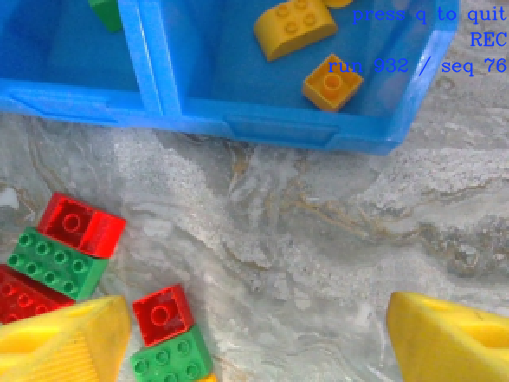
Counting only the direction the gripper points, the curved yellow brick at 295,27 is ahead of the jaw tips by 20.0 cm.
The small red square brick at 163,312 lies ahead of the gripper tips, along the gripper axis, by 9.1 cm.
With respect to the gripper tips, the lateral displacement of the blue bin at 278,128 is 1.5 cm to the right.
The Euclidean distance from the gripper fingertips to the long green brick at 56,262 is 20.1 cm.
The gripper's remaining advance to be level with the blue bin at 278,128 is 13.2 cm.
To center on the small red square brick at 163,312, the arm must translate left.
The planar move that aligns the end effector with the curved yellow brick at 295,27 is 3.1 cm to the right and 8.4 cm up.
